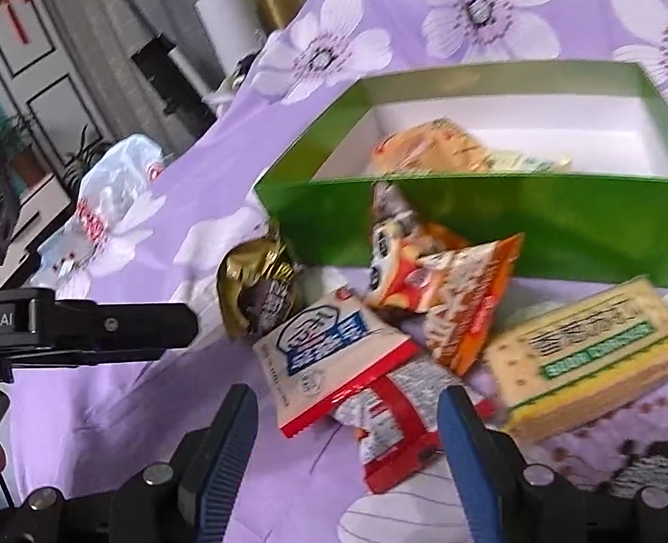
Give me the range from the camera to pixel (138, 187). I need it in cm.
83.9
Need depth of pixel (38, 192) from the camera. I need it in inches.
67.7
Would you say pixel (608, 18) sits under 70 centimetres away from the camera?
yes
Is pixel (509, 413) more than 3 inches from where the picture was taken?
yes
